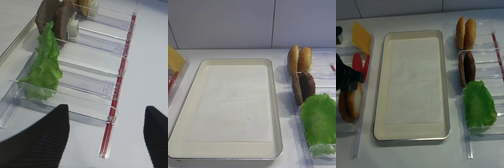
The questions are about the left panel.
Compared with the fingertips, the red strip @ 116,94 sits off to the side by 1.6 centimeters to the right.
